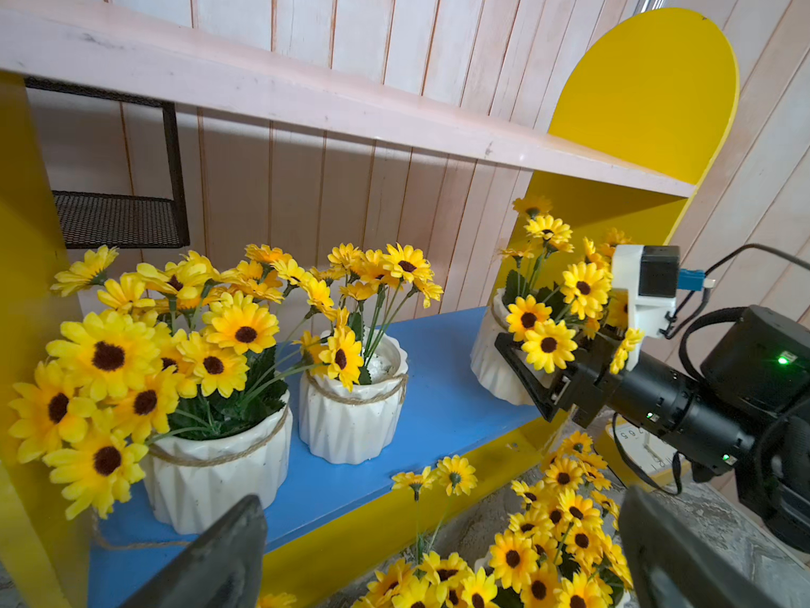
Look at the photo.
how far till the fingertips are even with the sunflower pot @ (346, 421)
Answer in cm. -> Approximately 14.9 cm.
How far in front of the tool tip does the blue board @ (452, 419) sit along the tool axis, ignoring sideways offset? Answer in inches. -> 8.7 in or so.
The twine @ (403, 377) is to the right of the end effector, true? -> nope
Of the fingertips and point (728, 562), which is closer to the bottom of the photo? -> Point (728, 562) is nearer the bottom of the photo than the fingertips.
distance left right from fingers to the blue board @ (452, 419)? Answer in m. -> 0.011 m to the right, roughly.
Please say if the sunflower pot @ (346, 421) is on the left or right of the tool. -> That's left.
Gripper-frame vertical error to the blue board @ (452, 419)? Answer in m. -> For the arm to point straight at the blue board @ (452, 419), its up/down shift in the gripper's own frame is 0.186 m down.
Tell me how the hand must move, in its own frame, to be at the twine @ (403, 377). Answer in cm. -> Using the gripper's own axes, the move from the fingertips to the twine @ (403, 377) is 3.2 cm to the left, 9.9 cm down and 17.7 cm forward.
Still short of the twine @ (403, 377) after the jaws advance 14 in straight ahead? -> nope
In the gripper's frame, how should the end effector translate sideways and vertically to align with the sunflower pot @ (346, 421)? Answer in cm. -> Move the gripper 7.5 cm to the left and 11.7 cm down.
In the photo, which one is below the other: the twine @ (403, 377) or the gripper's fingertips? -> The gripper's fingertips appear below the twine @ (403, 377) in the photo.
